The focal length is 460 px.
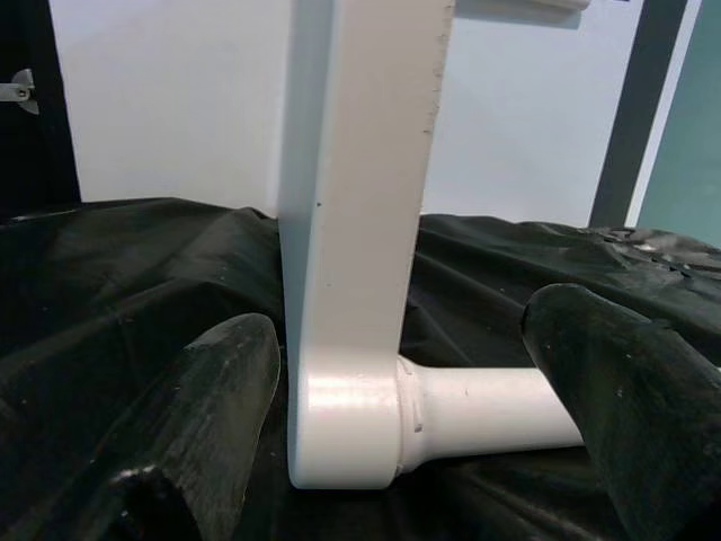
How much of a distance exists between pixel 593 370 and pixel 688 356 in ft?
0.050

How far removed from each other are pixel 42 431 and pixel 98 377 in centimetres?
3.3

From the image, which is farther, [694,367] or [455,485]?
[455,485]

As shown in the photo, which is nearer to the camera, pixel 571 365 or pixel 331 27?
pixel 571 365

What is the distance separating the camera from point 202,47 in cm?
52.5

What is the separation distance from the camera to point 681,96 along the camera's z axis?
2.439 feet

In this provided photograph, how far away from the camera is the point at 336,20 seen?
0.456 ft

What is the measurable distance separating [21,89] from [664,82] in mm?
861

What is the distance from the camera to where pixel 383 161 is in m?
0.153

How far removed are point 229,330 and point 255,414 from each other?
16 mm

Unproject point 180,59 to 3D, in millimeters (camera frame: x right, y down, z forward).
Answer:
(-208, -240, 525)

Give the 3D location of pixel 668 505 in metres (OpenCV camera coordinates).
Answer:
(0.041, 0.031, 0.061)

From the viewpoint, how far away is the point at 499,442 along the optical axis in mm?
178

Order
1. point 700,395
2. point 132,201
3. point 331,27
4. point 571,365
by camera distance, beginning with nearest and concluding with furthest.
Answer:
point 700,395
point 571,365
point 331,27
point 132,201

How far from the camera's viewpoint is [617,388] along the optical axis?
7.2 cm

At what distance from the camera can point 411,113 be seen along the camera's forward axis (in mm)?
148

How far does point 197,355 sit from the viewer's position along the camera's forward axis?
76 millimetres

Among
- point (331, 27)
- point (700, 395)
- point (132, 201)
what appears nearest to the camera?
point (700, 395)

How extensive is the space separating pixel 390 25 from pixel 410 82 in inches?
0.69

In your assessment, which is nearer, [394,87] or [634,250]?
[394,87]

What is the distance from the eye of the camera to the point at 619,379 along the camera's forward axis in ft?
0.238

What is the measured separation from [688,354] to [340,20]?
0.409ft

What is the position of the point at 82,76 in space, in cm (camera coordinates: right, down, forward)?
(-31.1, -21.5, 51.1)
